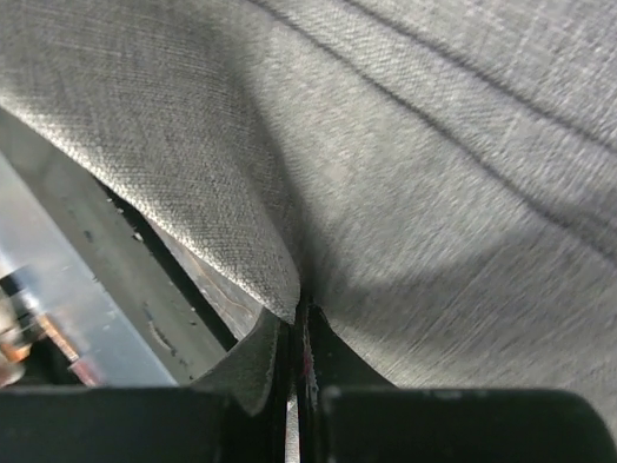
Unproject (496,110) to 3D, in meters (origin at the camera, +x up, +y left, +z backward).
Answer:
(0.023, -0.035, -0.086)

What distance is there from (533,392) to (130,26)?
0.11 m

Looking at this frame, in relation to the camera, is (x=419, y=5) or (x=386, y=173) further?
(x=386, y=173)

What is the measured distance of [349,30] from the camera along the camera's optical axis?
9.8 cm

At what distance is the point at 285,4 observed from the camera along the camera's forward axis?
0.338ft

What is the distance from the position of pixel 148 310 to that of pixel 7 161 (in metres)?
0.16

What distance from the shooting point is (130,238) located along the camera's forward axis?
0.826 ft

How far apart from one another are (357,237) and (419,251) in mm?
17

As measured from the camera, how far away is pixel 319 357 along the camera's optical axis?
91mm

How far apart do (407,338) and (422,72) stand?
7.2 centimetres

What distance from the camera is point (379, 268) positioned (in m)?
0.12

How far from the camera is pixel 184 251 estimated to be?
0.21 meters

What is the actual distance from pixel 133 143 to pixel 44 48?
2.7cm

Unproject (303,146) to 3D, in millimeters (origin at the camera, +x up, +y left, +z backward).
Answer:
(22, 1, -118)

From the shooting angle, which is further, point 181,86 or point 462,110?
point 181,86

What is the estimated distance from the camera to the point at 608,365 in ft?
0.32

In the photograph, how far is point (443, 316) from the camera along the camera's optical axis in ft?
0.39

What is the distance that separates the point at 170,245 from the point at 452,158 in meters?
0.16

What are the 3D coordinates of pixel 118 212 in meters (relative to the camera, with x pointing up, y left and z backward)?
(0.010, 0.102, -0.245)

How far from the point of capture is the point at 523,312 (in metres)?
0.10

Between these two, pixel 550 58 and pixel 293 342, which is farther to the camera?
pixel 293 342
